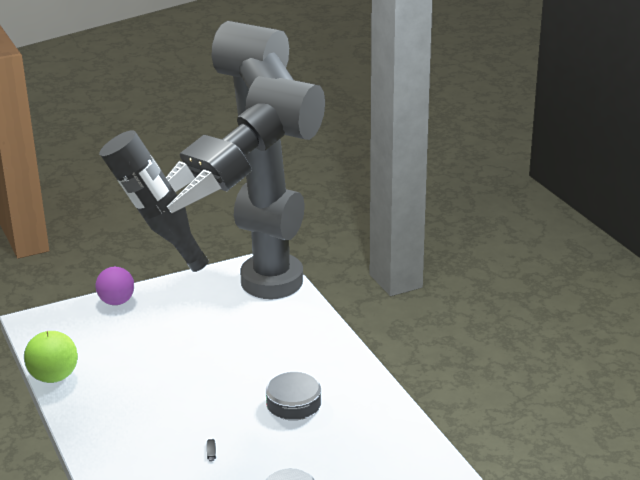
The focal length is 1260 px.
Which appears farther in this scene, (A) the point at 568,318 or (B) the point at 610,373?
(A) the point at 568,318

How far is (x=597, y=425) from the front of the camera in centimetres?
299.0

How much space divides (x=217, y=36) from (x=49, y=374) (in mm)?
586

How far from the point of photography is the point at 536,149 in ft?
13.173

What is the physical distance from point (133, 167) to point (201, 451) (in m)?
0.426

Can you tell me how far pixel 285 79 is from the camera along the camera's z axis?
1906 mm

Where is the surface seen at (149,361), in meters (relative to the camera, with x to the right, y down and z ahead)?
(-0.276, 0.197, 2.040)

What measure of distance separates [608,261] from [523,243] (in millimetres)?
253

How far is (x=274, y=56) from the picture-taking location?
1945 mm

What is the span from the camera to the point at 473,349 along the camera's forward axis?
3.264m

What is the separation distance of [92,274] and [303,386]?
180.6 cm

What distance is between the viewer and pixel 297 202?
2150 mm

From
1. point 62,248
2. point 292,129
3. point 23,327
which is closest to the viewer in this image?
point 292,129

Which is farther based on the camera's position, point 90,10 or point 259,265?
point 90,10

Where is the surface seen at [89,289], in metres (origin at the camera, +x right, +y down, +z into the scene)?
(-0.647, 0.139, 3.539)

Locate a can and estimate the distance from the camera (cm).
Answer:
(293, 396), 189.8 cm

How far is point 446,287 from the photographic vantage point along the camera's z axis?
3524mm

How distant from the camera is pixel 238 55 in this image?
6.384 ft
